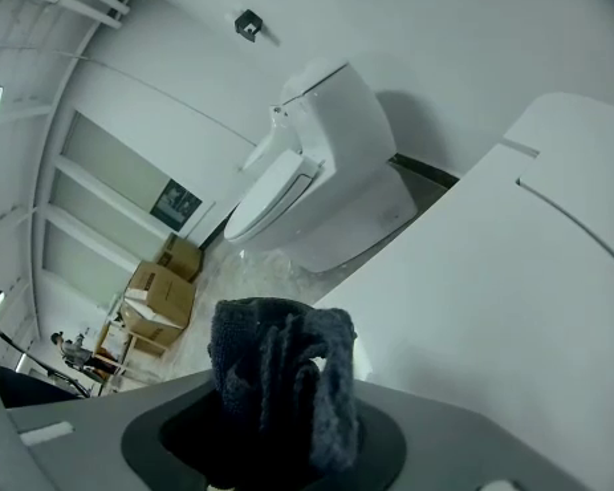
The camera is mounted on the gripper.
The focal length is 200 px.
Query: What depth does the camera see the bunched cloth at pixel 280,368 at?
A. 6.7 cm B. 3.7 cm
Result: A
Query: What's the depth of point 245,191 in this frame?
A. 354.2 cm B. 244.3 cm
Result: B
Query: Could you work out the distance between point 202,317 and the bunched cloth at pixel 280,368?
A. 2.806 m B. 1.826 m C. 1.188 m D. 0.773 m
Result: B
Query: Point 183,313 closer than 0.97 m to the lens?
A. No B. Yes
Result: A
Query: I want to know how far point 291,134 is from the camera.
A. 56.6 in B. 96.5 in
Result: A
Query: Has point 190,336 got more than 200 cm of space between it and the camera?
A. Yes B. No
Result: B
